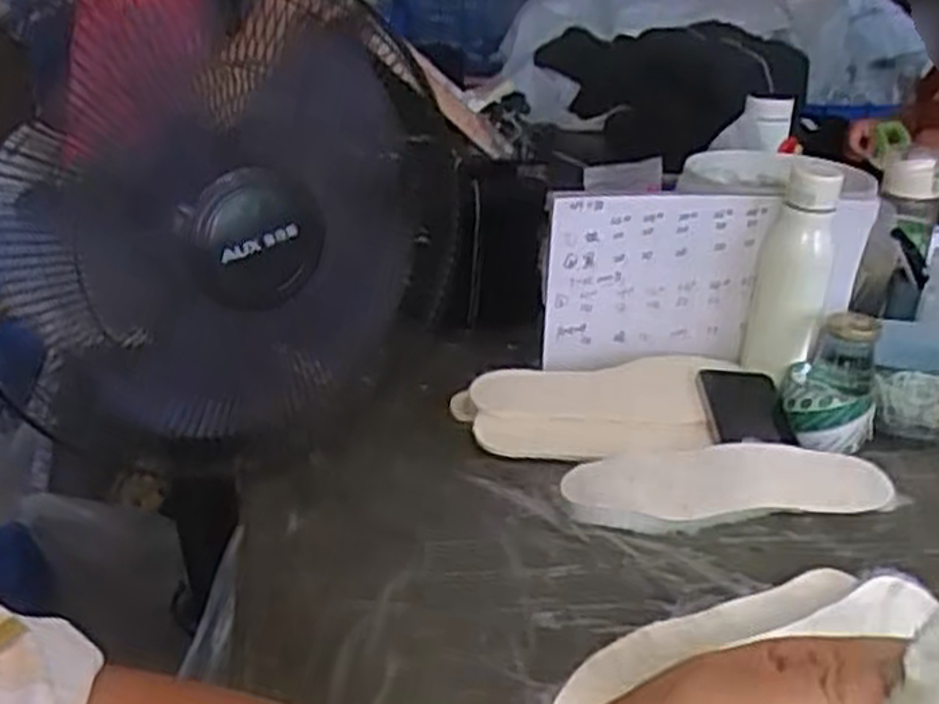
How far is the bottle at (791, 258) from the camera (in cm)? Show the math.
Endpoints: (819, 165), (776, 382)
Real span ≈ 21.3 cm
Apparent span = √((819 - 776)² + (382 - 165)²) = 221 px
Focal length ≈ 990 px
Distance = focal length × real span / apparent span = 990 × 21.3 / 221 = 95.4 cm
